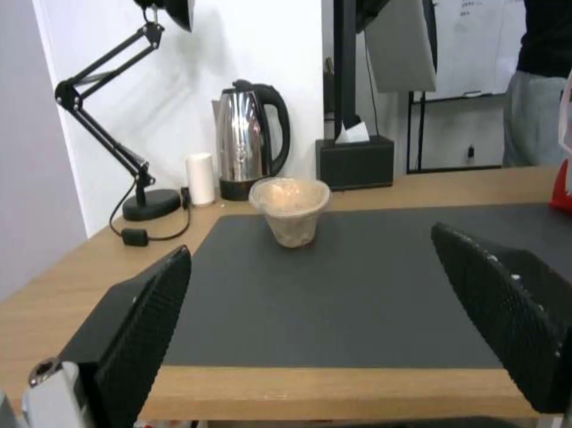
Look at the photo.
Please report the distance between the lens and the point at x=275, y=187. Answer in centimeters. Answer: Approx. 62.1 cm.
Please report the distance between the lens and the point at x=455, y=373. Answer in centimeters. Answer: Approx. 25.8 cm.
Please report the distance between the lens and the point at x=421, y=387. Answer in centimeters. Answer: Approx. 24.9 cm.
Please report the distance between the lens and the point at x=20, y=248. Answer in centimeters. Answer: Approx. 79.9 cm.
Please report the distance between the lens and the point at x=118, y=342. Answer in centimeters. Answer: Approx. 7.5 cm.
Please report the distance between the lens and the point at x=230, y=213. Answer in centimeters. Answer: Approx. 69.2 cm.
